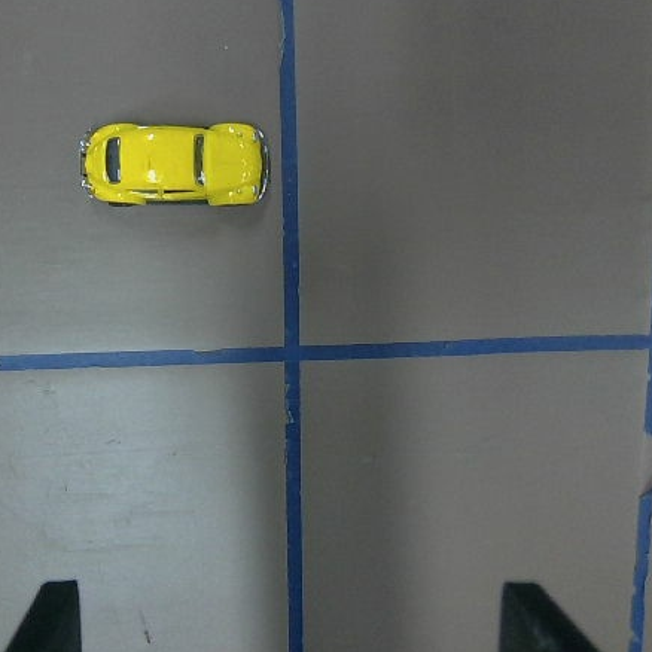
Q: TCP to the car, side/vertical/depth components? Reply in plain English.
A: It's 7.1 centimeters left, 13.8 centimeters up and 25.3 centimeters forward.
